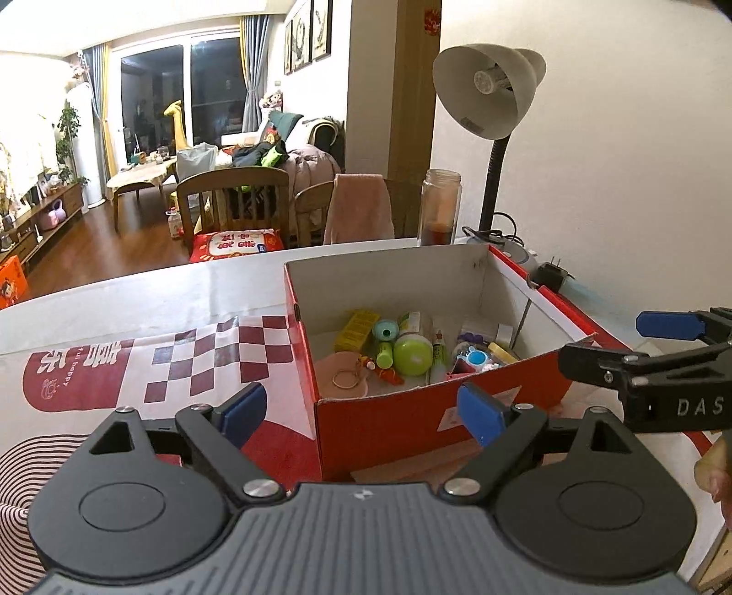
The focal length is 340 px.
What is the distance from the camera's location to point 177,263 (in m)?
2.139

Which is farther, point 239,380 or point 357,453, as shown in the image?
point 239,380

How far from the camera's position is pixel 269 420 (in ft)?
1.044

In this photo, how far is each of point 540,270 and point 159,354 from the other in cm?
60.2

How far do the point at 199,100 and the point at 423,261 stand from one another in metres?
4.667

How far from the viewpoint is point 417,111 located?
6.372 feet

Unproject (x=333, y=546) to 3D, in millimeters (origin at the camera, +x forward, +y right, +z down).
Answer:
(45, -5, 38)

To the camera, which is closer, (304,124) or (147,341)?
(147,341)

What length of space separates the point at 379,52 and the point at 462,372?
6.702 feet

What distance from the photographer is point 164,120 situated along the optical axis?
3507 mm

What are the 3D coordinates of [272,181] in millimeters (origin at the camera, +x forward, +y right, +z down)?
(1213, -340, -467)

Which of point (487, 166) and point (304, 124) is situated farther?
point (304, 124)

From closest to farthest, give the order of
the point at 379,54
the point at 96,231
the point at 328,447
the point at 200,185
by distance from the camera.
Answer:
1. the point at 328,447
2. the point at 200,185
3. the point at 379,54
4. the point at 96,231

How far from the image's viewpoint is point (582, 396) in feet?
1.127

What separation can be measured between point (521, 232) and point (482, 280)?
0.425m

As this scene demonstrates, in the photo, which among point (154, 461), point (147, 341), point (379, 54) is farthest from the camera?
point (379, 54)

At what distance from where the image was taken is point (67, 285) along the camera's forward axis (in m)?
1.873

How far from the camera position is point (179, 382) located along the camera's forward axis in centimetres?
35.2

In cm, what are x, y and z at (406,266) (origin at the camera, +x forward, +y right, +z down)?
(42.4, 5.5, -4.7)

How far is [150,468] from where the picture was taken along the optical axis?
5.8 cm

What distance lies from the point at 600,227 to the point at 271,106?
14.649 feet

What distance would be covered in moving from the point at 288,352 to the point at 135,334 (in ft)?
0.780

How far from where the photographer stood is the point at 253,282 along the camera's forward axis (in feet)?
1.780
